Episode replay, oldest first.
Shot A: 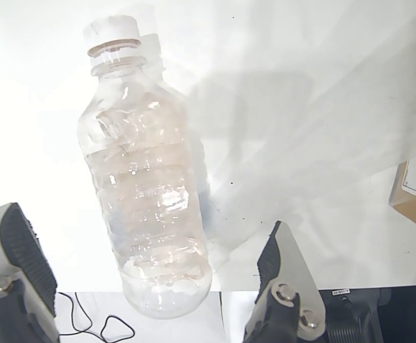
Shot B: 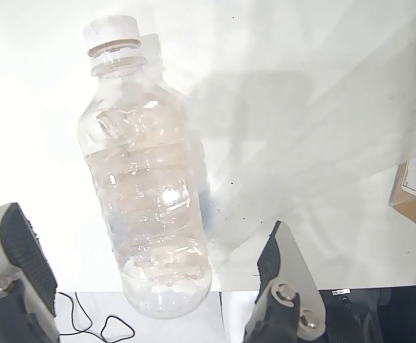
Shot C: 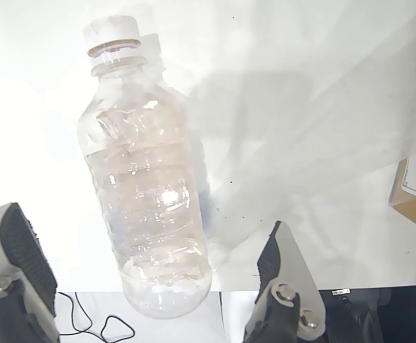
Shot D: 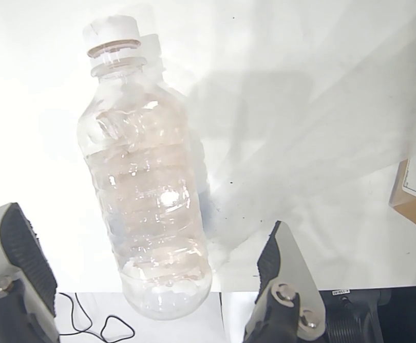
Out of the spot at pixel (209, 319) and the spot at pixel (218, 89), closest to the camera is the spot at pixel (218, 89).
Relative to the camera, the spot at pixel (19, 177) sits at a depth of nineteen centimetres.
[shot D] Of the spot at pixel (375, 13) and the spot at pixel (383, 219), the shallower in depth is the spot at pixel (375, 13).
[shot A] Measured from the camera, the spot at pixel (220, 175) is nineteen centimetres away.
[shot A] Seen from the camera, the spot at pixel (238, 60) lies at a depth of seventeen centimetres.
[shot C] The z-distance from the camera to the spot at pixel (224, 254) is twenty-one centimetres.
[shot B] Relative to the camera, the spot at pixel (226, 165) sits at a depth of nineteen centimetres.
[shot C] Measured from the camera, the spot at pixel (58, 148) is eighteen centimetres away.
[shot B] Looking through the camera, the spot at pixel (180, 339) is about ninety-nine centimetres away.
